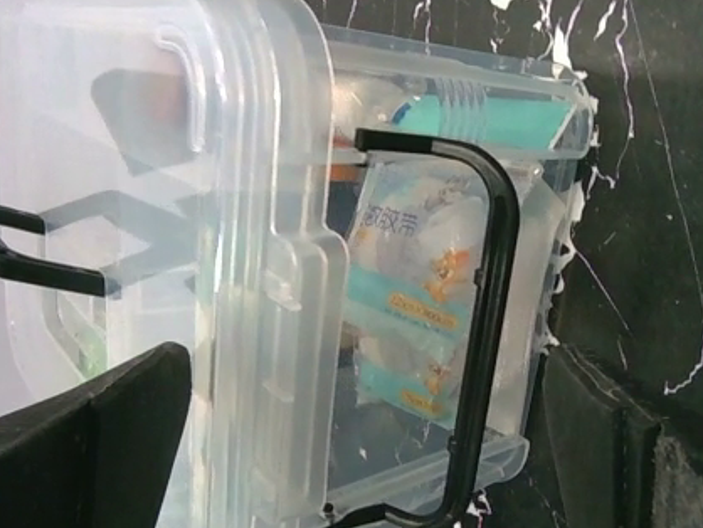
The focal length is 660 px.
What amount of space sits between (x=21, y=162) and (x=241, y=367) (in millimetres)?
173

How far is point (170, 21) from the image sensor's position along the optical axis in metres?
0.15

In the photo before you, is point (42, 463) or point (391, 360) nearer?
point (42, 463)

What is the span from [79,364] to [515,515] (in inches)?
6.82

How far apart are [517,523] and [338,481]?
99 mm

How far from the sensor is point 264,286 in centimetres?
14.4

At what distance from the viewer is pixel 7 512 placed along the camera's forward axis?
3.13 inches

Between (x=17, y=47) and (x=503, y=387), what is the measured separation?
0.734 feet

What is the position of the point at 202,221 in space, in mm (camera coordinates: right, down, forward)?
(-33, -9, 151)

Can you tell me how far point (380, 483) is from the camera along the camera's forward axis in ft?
0.64

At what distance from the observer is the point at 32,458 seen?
86 millimetres

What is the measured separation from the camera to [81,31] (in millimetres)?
203

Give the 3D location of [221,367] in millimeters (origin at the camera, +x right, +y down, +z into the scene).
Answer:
(-30, 24, 154)

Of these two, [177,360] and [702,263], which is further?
[702,263]

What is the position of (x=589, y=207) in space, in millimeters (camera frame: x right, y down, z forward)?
(79, -19, 215)

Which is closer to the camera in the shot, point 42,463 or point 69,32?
point 42,463

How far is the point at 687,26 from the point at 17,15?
0.23 m

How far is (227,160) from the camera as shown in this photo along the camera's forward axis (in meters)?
0.14

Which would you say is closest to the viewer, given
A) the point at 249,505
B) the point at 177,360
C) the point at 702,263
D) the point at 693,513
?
the point at 693,513

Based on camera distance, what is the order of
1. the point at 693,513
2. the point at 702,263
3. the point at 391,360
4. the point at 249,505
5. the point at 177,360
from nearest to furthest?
the point at 693,513 < the point at 177,360 < the point at 249,505 < the point at 702,263 < the point at 391,360

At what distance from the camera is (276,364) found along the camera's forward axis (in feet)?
0.48

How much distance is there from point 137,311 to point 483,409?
0.10 meters

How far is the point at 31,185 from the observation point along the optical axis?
263 millimetres
